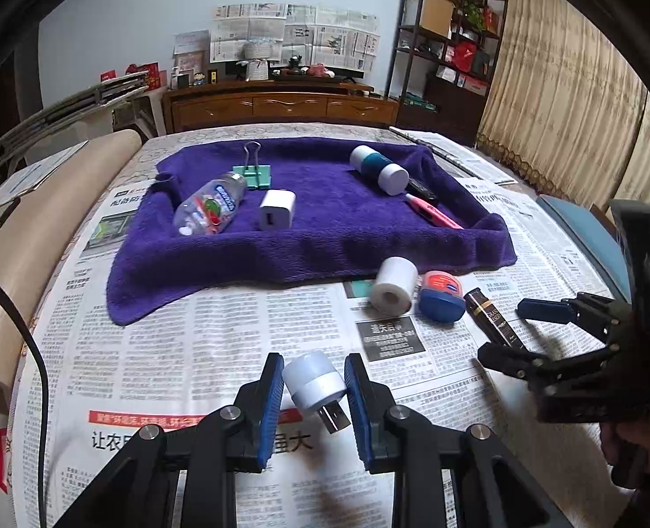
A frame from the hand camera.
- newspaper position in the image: <185, 361>
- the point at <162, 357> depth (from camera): 13.9cm
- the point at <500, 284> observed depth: 22.8cm
